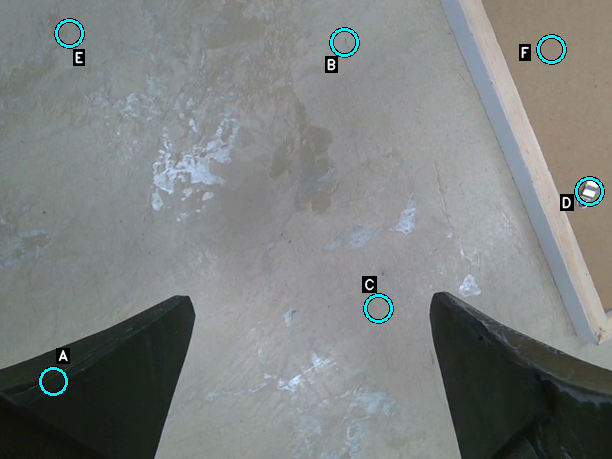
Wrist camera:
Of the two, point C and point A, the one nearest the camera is point A.
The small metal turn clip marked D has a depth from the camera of twenty-nine centimetres.
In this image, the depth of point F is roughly twenty-eight centimetres.
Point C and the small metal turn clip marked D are eighteen centimetres apart.
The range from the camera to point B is twenty-seven centimetres.
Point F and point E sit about thirty-two centimetres from each other.
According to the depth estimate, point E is twenty-six centimetres from the camera.
